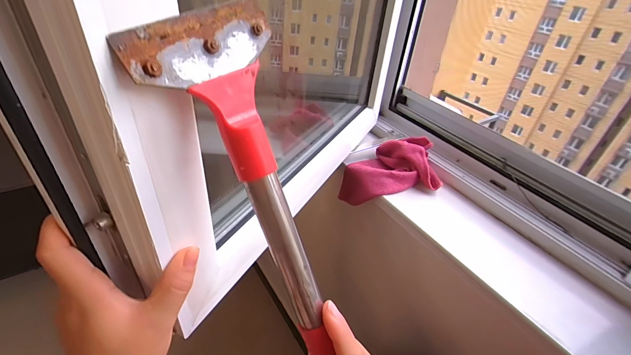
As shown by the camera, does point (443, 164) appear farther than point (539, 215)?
Yes

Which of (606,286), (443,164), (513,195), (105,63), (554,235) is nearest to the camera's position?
(105,63)

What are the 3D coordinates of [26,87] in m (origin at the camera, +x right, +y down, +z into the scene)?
(-0.147, -0.046, 0.159)

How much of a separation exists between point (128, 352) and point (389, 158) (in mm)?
469

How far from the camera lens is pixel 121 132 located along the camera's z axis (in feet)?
0.515

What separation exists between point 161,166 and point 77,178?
6.1 cm

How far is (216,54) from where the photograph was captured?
0.175 metres

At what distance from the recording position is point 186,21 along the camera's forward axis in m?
0.163

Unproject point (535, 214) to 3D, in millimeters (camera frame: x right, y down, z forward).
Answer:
(335, 56, 478)

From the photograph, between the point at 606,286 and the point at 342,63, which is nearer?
the point at 606,286

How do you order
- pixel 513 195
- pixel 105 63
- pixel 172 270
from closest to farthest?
pixel 105 63 < pixel 172 270 < pixel 513 195

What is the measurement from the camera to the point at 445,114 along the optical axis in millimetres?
606

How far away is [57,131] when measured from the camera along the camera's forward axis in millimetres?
178

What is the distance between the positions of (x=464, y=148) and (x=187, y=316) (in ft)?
1.702

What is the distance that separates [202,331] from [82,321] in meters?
1.154

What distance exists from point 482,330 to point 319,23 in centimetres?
56.6

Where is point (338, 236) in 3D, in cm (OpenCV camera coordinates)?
(5.4, 13.7, 72.5)

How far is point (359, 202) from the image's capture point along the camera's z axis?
547 millimetres

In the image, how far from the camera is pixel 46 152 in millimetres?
175

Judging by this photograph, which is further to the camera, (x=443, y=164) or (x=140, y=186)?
(x=443, y=164)

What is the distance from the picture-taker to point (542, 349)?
1.168ft

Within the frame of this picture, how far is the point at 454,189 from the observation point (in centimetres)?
54.0

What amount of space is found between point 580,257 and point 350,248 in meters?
0.401
